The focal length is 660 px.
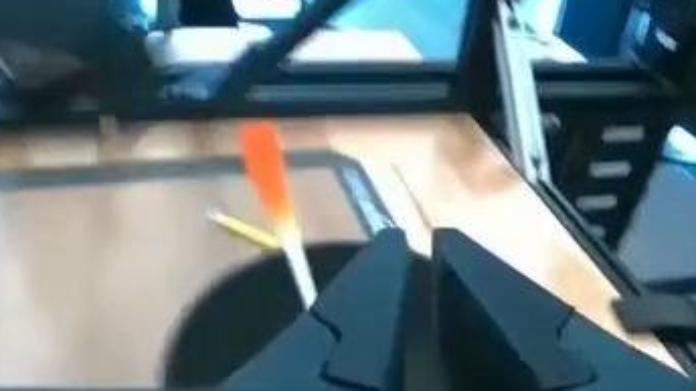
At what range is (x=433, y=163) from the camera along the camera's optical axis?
51.8cm

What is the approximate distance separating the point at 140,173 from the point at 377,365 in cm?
42.6

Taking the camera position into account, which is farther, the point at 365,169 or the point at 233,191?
the point at 365,169

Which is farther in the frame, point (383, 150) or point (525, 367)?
point (383, 150)

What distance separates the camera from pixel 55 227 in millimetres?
405

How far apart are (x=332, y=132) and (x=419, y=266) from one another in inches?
6.63

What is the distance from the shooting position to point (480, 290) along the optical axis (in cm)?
8.2

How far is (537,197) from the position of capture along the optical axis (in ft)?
1.62

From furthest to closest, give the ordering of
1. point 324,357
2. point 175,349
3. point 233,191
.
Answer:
point 233,191
point 175,349
point 324,357

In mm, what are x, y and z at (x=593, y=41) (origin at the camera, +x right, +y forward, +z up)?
(1082, 2812, 678)

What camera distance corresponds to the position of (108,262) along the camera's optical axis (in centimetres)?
38.8

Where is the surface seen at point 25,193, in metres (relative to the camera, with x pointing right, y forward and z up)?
(-0.209, 0.429, 0.002)

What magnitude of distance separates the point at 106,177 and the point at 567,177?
1.438 feet

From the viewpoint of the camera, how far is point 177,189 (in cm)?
45.1

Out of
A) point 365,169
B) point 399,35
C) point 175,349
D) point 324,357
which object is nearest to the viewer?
point 324,357

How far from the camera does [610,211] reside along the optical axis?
0.70 m

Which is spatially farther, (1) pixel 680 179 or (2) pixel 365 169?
(1) pixel 680 179

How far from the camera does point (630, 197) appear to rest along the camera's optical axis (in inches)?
27.37

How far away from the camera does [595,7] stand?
2.77 metres

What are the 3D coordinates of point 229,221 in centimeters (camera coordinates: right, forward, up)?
(-7.6, 42.7, -1.6)

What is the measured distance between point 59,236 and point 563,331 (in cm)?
38.5

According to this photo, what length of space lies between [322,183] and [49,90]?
21.8 cm

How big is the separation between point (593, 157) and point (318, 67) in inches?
11.49
